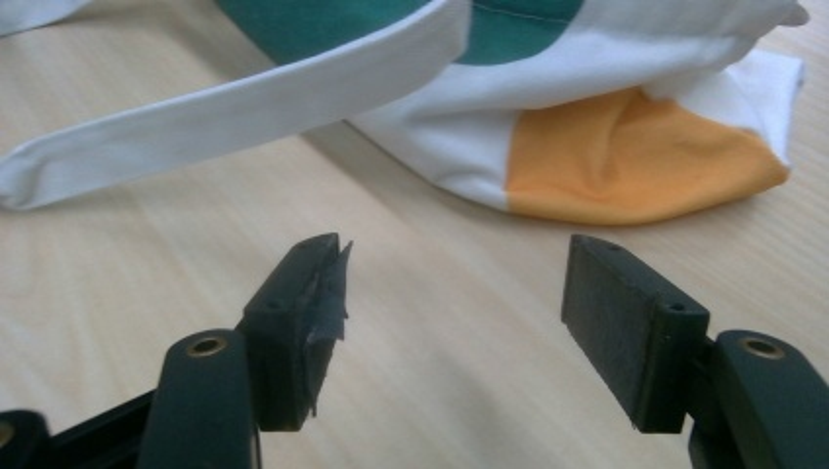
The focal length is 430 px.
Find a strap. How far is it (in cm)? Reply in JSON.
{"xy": [212, 122], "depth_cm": 14.0}
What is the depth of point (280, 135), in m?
0.142
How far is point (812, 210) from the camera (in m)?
0.199
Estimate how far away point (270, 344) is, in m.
0.067
